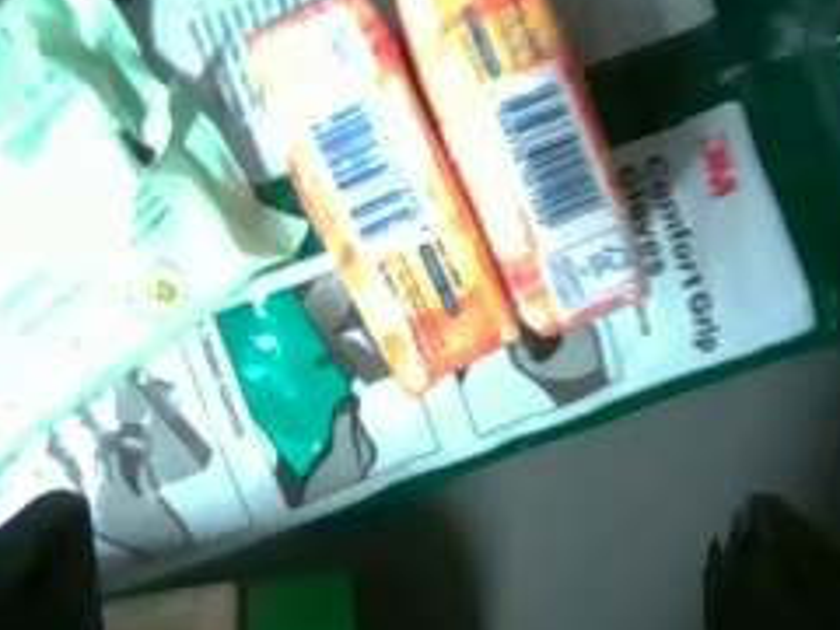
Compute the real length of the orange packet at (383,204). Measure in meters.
0.073 m

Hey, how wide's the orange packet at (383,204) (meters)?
0.027 m

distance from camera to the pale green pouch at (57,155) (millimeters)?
237 mm

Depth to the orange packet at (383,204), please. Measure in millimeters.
211 mm

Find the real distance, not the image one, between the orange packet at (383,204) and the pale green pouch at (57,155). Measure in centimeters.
7.3 cm

